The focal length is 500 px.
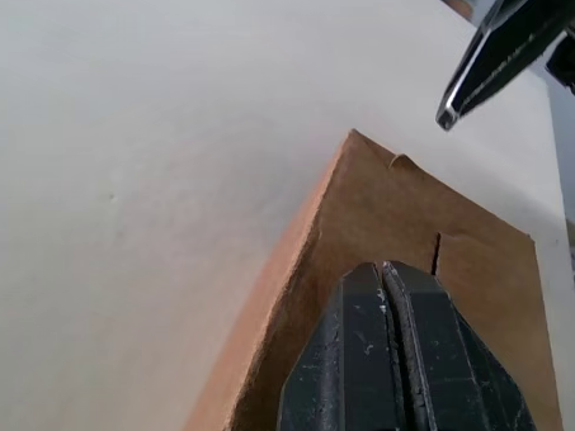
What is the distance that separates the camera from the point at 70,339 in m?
0.130

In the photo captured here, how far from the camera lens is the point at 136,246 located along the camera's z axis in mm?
158

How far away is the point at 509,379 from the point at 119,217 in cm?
13.2

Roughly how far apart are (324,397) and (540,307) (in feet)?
0.287

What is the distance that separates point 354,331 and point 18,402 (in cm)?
8.8

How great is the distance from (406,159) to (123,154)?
101 millimetres

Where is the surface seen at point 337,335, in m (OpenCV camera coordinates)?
(0.007, 0.017, 0.069)

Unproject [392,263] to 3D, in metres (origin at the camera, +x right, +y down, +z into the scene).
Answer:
(0.019, 0.009, 0.088)

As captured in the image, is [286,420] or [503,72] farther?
[503,72]

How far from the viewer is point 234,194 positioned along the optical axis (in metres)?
0.193

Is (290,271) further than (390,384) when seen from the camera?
Yes

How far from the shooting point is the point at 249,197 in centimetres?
19.6

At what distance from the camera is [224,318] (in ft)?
0.508

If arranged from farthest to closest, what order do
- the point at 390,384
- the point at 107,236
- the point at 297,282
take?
the point at 107,236
the point at 297,282
the point at 390,384

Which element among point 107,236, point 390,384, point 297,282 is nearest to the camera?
point 390,384

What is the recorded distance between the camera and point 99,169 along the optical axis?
171 millimetres

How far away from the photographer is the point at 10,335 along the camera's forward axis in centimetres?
12.4

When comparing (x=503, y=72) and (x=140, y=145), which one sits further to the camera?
(x=140, y=145)

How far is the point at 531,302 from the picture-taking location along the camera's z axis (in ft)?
0.404

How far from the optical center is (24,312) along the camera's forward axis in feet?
0.424

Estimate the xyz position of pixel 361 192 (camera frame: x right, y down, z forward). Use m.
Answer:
(0.018, -0.006, 0.123)

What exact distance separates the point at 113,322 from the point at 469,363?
0.105 meters

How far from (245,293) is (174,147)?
67 millimetres
